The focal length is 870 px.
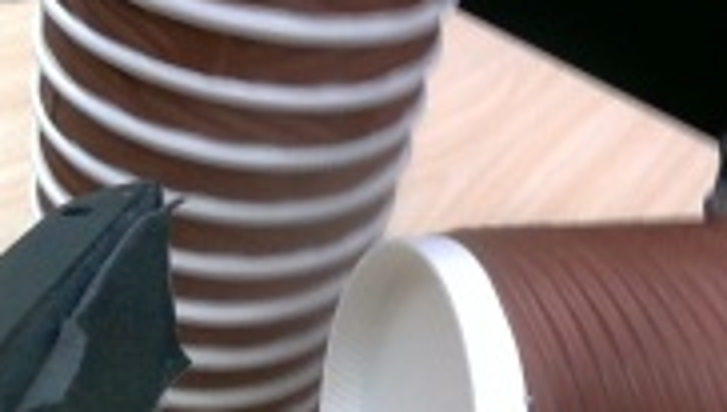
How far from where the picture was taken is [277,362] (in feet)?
0.70

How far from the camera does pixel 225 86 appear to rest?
6.32 inches

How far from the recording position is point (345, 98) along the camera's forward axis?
0.17m

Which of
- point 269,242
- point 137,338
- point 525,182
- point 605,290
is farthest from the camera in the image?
point 525,182

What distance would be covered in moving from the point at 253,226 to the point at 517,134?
1.144 feet

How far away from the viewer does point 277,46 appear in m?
0.16

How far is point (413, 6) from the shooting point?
168mm

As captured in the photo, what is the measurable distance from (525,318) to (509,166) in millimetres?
349

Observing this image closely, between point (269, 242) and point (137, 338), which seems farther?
point (269, 242)

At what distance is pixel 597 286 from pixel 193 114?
80 mm

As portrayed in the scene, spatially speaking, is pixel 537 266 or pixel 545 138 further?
pixel 545 138

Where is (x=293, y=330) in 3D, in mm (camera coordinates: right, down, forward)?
(-16, 29, 209)

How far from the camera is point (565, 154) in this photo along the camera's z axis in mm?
504

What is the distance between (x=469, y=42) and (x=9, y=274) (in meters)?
0.54

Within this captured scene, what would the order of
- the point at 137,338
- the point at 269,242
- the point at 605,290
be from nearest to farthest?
the point at 137,338 < the point at 605,290 < the point at 269,242

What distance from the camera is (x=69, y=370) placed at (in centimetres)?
7.2

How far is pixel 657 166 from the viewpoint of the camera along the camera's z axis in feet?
1.72

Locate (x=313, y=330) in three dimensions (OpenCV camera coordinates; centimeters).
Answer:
(-1.2, 3.0, 21.6)

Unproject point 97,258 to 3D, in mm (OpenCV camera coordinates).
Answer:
(-24, 5, 81)

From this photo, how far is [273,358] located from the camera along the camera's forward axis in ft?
0.69

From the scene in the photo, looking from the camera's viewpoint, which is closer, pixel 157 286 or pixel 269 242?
pixel 157 286
